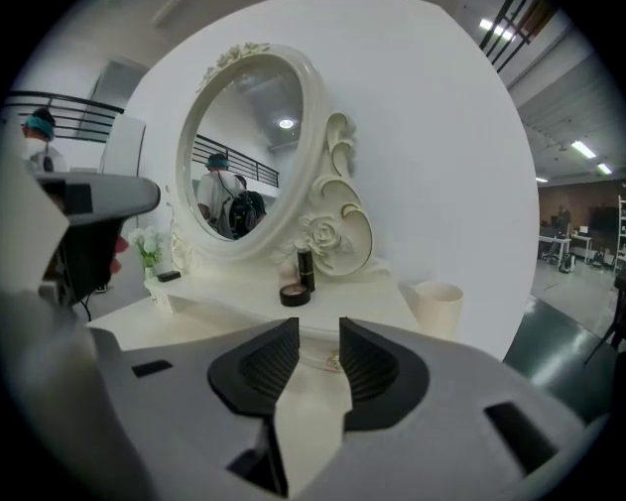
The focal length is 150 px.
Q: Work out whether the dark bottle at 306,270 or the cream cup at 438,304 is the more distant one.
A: That's the dark bottle.
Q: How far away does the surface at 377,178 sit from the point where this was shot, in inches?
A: The camera is 10.6 inches from the surface at 377,178.
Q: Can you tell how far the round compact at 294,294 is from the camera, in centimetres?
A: Maybe 21.7 centimetres.
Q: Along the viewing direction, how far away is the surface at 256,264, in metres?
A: I'd say 0.330 metres.
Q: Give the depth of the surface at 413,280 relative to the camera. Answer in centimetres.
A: Roughly 28.6 centimetres from the viewpoint.
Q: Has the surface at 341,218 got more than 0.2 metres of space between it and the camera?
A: Yes
